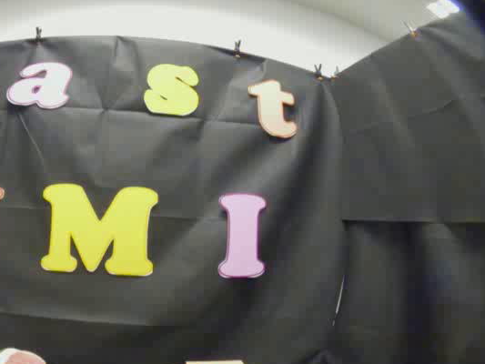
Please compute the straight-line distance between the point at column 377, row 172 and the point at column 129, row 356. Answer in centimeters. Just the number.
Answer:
114.6
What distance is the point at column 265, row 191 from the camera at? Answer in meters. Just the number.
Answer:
1.034
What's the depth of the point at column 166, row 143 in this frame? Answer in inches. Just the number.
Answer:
37.5
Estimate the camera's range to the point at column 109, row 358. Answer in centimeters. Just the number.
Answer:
67.9
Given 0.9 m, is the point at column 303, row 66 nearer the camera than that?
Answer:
No.
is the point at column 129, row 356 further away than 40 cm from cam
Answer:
Yes.
